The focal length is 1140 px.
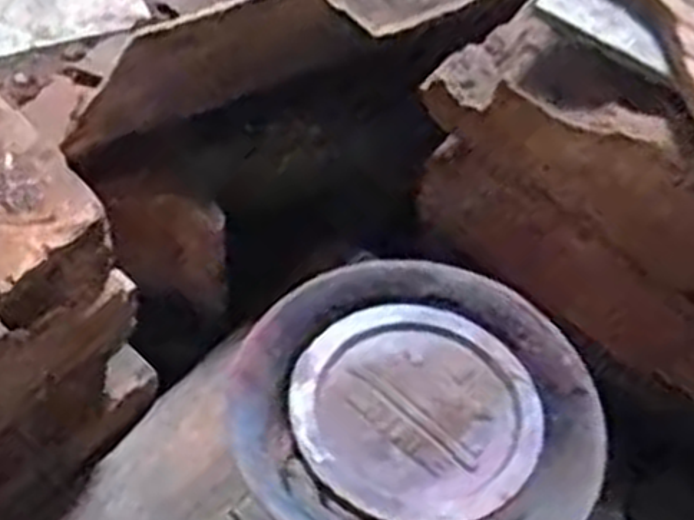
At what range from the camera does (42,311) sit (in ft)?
1.373

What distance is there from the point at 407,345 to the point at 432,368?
1.3cm

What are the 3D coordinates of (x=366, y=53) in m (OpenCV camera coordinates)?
(0.008, -0.094, 0.540)

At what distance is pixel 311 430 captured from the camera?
1.308ft

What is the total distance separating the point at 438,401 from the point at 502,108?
0.528 ft

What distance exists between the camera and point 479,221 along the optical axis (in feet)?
1.895

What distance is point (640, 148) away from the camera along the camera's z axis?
488 millimetres

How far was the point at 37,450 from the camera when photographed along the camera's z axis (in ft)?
1.629

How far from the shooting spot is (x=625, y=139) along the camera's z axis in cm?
49.0

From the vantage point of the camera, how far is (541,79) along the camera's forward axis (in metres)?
0.513

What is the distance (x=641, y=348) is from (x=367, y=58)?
0.189m

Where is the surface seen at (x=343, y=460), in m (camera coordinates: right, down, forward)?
(-0.001, 0.070, 0.395)

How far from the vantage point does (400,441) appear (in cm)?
40.5

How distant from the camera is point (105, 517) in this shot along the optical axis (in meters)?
0.519

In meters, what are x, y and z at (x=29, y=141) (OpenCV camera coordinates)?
(-0.122, -0.046, 0.433)

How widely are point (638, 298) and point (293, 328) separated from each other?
7.40 inches
